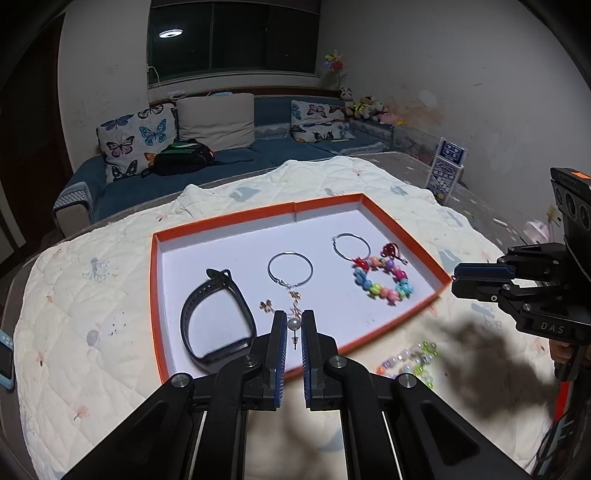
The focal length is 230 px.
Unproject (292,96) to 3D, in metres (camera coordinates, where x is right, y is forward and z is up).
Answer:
(-0.035, 1.717, 1.482)

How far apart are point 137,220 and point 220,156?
128.9 centimetres

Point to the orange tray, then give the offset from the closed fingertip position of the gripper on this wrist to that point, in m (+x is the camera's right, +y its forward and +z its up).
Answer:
(395, 230), offset (0.136, 0.160, 0.070)

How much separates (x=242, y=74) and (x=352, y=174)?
7.743ft

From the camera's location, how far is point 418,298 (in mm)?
230

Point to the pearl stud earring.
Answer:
(294, 325)

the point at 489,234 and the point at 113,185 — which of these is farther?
the point at 113,185

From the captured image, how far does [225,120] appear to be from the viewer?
142.3cm

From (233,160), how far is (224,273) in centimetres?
133.9

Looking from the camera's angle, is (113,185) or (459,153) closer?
(459,153)

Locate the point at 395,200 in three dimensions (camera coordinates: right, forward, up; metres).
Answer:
(0.182, 0.378, 0.103)

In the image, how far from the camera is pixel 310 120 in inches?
69.29

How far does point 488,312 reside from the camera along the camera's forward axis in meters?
0.210

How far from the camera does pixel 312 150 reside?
1.572 meters

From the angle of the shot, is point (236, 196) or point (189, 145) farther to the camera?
point (189, 145)

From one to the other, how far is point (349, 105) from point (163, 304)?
2541mm

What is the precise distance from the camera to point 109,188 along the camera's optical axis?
1048 millimetres

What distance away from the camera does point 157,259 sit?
215mm

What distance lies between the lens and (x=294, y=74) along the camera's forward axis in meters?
2.116
